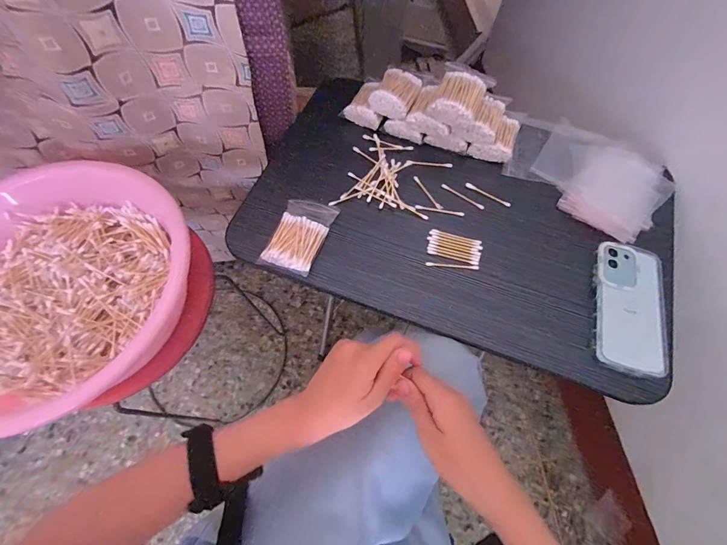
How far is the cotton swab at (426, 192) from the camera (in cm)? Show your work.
Edges: (413, 177), (441, 209)
Physical size across the view ≈ 6.3 cm
Apparent size = √((441 - 413)² + (209 - 177)²) = 43 px
Focal length ≈ 340 px
Depth = focal length × physical size / apparent size = 340 × 6.3 / 43 = 49.8 cm
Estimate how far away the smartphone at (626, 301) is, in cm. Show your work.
Edges: (630, 245), (631, 375)
Physical size across the view ≈ 16.0 cm
Apparent size = √((631 - 630)² + (375 - 245)²) = 130 px
Depth = focal length × physical size / apparent size = 340 × 16.0 / 130 = 41.8 cm
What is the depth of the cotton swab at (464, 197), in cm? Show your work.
Edges: (441, 185), (484, 208)
Physical size across the view ≈ 7.3 cm
Apparent size = √((484 - 441)² + (208 - 185)²) = 49 px
Depth = focal length × physical size / apparent size = 340 × 7.3 / 49 = 50.7 cm
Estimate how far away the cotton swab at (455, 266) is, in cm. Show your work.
Edges: (425, 264), (478, 268)
Physical size across the view ≈ 7.2 cm
Apparent size = √((478 - 425)² + (268 - 264)²) = 53 px
Depth = focal length × physical size / apparent size = 340 × 7.2 / 53 = 46.2 cm
